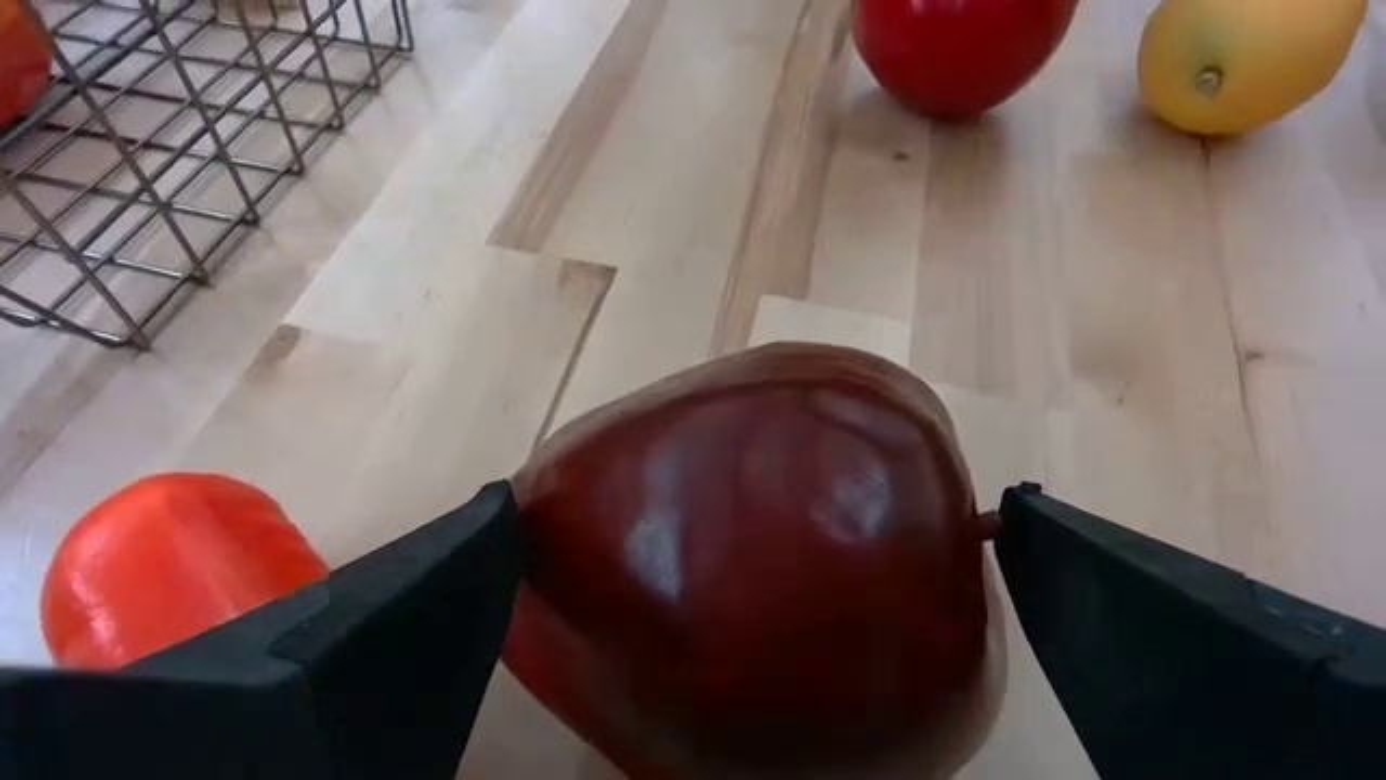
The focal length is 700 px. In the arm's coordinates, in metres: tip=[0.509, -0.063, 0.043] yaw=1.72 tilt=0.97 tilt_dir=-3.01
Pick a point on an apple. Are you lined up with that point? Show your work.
Apple: at (756, 568)
Going straight down, the gripper lands at: (763, 518)
Offset right in the image: about -0.003 m
Offset up in the image: about -0.014 m
Image right, in the arm's axes = (cos(yaw), sin(yaw)) = (cos(1.72), sin(1.72)) = (-0.149, 0.989)
Image up, in the arm's axes = (-sin(yaw), cos(yaw)) = (-0.989, -0.149)
Move = offset right * image right + offset up * image up = -0.003 * (-0.149, 0.989) + (-0.014) * (-0.989, -0.149) = (0.014, -0.001) m
New position = tip + move = (0.509, -0.063) + (0.014, -0.001) = (0.523, -0.064) m
Length of the move = sqrt(0.014^2 + (-0.001)^2) = 0.014 m
Lined up (within 0.02 m)? 0.014 < 0.02, so yes
